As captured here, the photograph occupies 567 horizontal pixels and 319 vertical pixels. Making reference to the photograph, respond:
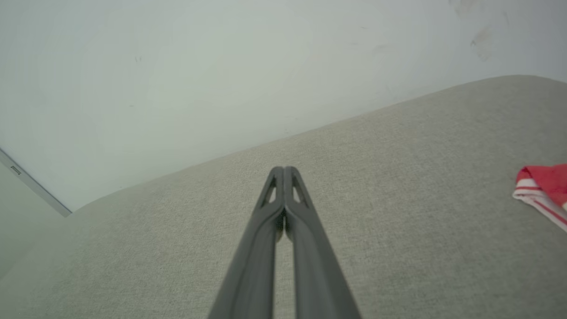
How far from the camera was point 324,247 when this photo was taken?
65 mm

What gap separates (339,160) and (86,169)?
888mm

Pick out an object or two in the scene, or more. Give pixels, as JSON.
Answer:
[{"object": "garment", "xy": [550, 186]}]

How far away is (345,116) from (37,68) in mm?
845

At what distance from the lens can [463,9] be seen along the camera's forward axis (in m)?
0.453

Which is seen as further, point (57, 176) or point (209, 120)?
point (57, 176)

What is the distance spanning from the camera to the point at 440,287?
0.516 feet

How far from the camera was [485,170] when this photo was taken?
0.716 feet

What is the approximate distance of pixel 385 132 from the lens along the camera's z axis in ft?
1.104

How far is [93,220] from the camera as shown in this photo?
474 millimetres

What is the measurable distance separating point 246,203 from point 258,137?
361mm

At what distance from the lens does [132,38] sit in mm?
536

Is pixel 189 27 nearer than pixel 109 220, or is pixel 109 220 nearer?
pixel 109 220

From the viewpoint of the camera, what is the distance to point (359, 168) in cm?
28.5

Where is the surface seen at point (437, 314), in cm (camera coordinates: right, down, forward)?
(10.2, 10.2, 14.7)

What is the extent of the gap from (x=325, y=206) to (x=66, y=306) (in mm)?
354

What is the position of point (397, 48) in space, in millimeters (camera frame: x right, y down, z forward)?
(252, -246, 503)

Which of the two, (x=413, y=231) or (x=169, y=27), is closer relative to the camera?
(x=413, y=231)
